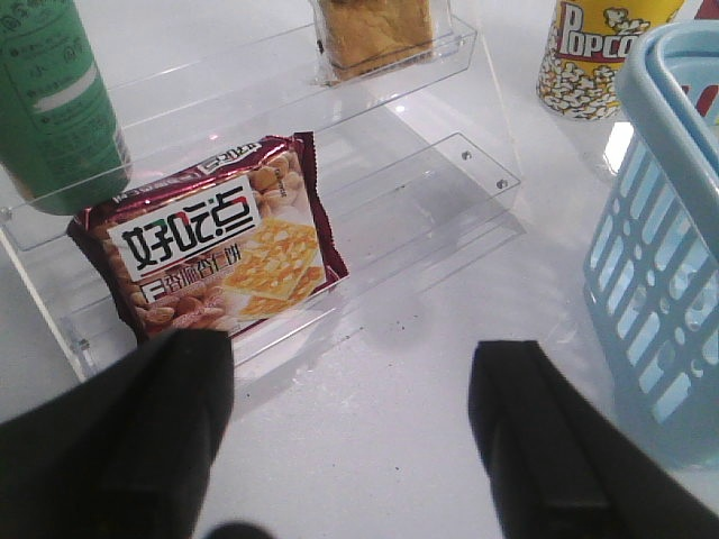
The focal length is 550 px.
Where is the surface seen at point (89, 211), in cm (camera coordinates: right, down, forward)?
(-14.3, -1.7, 29.4)

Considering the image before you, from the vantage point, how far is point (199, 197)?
11.91 inches

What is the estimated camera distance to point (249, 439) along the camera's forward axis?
346 millimetres

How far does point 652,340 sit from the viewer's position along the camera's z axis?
329 millimetres

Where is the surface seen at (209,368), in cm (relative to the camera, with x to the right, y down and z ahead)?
(-2.7, 2.2, 9.9)

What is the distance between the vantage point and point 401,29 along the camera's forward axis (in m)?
0.400

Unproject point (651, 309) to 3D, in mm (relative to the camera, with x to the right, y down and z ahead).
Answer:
(170, 38, 325)

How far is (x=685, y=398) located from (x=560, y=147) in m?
0.296

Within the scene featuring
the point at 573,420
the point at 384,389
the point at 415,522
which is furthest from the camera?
the point at 384,389

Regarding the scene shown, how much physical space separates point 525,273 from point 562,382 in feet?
1.164

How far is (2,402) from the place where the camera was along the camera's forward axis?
356 mm

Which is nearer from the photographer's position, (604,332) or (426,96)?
(604,332)

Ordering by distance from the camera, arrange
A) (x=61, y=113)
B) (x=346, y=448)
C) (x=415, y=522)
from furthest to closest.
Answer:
(x=346, y=448) > (x=415, y=522) > (x=61, y=113)

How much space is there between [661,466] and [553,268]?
156mm

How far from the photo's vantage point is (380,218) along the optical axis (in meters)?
0.470

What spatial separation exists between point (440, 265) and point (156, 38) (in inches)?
17.31

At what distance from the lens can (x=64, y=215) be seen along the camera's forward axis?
30.8 cm

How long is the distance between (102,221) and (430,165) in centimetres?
31.1

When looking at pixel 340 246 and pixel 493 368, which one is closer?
pixel 493 368

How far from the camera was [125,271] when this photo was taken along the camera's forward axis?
29.8 cm

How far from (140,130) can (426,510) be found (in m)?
0.418

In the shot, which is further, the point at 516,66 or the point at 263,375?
the point at 516,66

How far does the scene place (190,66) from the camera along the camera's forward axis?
602 mm
